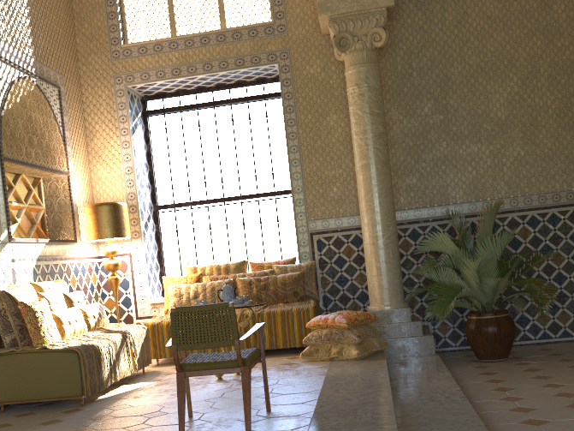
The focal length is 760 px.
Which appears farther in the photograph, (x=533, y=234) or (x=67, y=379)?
(x=533, y=234)

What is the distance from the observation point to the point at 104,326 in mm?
11439

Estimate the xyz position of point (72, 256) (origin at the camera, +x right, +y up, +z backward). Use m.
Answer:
(-3.60, -0.69, -12.53)

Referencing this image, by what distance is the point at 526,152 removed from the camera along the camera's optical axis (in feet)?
43.0

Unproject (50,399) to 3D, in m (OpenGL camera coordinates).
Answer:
(-2.93, -2.28, -9.14)

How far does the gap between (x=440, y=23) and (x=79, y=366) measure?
8.43m

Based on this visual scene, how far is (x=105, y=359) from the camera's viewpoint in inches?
383

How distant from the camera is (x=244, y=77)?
1433 centimetres

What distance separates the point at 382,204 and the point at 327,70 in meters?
2.74

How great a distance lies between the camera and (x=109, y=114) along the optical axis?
548 inches

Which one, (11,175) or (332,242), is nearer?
(11,175)

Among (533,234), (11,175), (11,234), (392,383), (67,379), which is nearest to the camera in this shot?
(67,379)

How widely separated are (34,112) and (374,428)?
25.7ft

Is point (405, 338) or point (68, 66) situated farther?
point (68, 66)

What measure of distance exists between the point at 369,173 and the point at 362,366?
3.57 m

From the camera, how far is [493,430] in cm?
753

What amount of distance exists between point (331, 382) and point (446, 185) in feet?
17.5

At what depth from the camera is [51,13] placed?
1303 cm

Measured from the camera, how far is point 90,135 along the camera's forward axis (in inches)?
549

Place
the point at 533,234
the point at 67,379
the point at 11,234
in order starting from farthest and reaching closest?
the point at 533,234 → the point at 11,234 → the point at 67,379

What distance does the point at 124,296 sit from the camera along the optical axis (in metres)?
13.7

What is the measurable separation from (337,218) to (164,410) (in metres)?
5.98

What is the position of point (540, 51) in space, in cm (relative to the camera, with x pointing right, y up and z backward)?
(423, 272, -1317)
